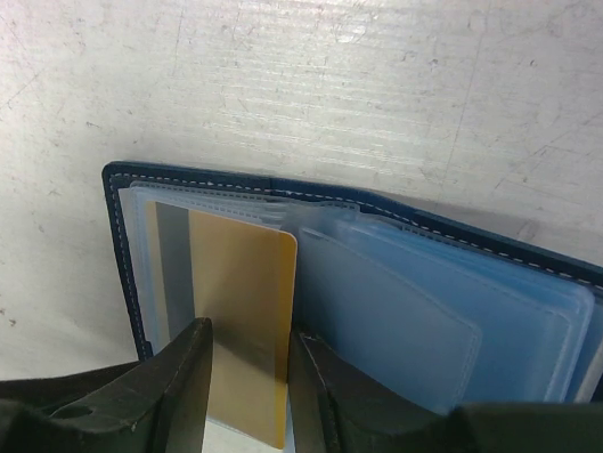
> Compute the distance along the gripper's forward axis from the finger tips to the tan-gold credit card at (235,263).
0.6 centimeters.
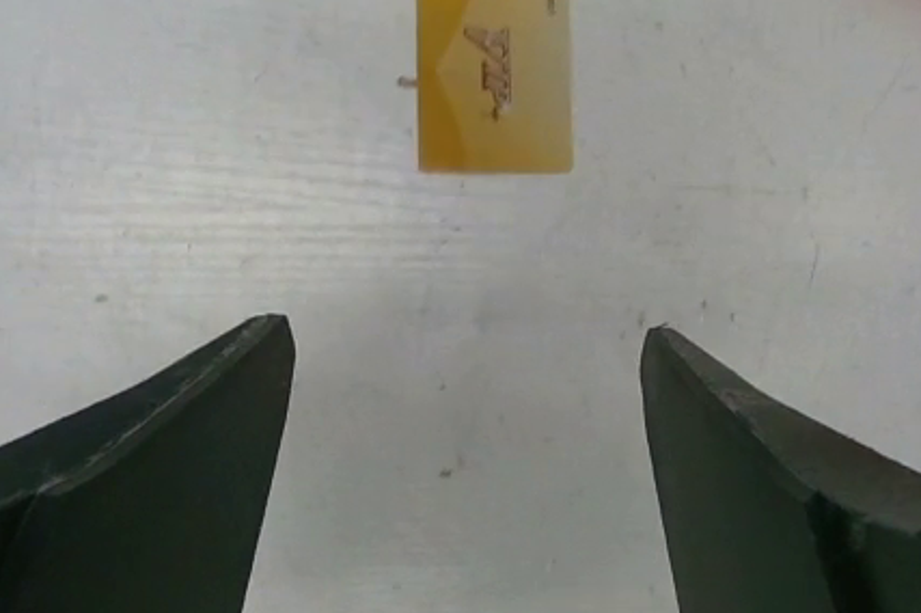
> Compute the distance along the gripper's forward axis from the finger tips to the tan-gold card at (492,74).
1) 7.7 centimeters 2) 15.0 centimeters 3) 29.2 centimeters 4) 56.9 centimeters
2
